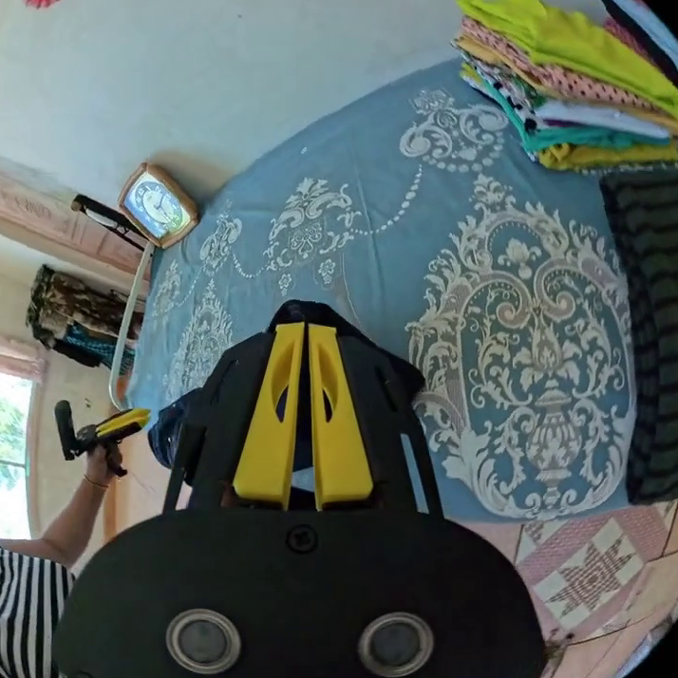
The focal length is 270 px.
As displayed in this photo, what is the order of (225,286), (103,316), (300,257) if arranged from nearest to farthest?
(300,257) → (225,286) → (103,316)

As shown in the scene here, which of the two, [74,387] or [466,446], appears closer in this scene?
[466,446]

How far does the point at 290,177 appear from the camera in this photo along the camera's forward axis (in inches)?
27.00

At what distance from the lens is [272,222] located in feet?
2.21

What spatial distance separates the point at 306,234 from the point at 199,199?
80.7 centimetres

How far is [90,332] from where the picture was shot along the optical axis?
5.666ft

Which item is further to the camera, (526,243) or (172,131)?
(172,131)

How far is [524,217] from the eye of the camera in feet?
1.09

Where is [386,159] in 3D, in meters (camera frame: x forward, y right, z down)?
(0.511, 0.118, -0.395)

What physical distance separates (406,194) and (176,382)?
817mm

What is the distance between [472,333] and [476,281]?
7.8 cm

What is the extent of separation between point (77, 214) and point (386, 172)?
1.83m

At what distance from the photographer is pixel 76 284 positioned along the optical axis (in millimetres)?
1545

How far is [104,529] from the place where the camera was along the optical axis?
6.417 feet

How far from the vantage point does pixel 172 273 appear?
39.07 inches

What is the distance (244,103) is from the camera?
2.039 feet

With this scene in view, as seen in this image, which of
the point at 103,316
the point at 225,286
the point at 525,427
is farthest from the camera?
the point at 103,316

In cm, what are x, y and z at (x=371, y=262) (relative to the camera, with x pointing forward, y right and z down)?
(46.8, 6.1, -13.6)

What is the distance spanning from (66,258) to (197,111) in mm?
1901

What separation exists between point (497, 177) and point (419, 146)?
0.19 m

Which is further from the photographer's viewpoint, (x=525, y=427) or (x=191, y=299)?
(x=191, y=299)

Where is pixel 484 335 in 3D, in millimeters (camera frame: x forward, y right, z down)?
(337, 199, -4)

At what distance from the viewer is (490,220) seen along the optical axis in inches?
14.23
